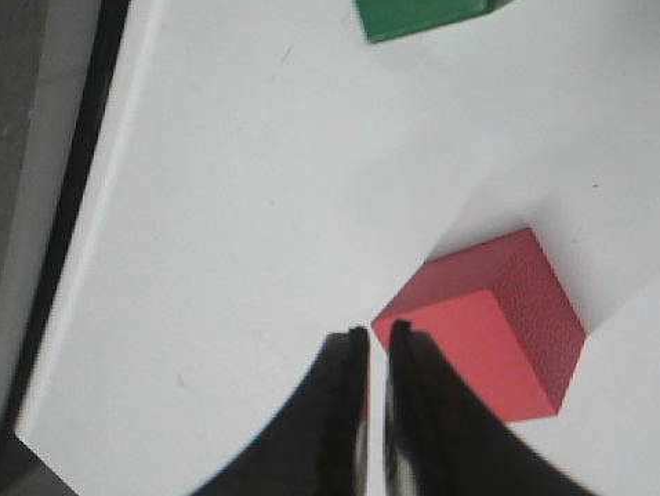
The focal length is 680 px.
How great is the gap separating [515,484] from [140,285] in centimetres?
41.8

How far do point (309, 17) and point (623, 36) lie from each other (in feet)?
0.439

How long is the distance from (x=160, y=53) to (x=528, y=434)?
0.881 ft

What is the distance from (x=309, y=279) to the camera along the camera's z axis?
0.373 meters

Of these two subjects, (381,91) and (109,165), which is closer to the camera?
(381,91)

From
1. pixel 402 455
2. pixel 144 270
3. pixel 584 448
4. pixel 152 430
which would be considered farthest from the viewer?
pixel 152 430

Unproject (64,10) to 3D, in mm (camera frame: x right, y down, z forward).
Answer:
(-113, -102, 296)

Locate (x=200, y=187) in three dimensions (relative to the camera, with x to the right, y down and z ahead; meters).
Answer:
(-0.073, -0.035, 0.388)

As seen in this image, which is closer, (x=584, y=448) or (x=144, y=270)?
(x=584, y=448)

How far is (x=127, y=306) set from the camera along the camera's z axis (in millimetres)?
480

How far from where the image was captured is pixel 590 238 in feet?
0.888

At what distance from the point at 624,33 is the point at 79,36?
234mm

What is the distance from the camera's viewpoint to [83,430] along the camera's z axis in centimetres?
58.8

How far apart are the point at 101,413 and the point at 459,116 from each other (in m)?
0.411

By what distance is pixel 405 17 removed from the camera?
22.5 cm

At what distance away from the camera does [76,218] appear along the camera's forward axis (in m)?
0.446

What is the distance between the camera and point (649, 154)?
24.5 cm

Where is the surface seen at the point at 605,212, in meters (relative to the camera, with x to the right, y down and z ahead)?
(0.109, -0.014, 0.263)

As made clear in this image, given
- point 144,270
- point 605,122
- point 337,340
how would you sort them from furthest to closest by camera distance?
1. point 144,270
2. point 605,122
3. point 337,340

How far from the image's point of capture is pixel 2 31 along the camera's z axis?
0.919ft

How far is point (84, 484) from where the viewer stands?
631 millimetres

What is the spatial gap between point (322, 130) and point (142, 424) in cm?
31.6

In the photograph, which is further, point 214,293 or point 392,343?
point 214,293
